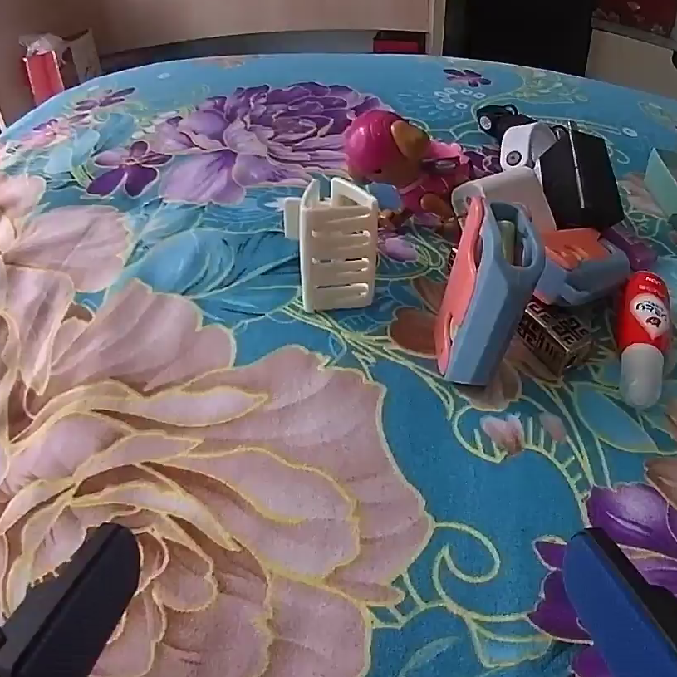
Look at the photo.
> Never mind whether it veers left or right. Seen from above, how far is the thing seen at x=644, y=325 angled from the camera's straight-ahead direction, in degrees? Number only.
27
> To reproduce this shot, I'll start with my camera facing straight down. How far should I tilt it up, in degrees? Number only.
42
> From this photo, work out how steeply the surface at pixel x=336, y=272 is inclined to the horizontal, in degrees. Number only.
82
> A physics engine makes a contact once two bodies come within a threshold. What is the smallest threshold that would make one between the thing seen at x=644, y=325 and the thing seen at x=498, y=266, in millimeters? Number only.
53
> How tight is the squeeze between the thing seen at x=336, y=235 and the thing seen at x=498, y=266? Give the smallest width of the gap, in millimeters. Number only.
32
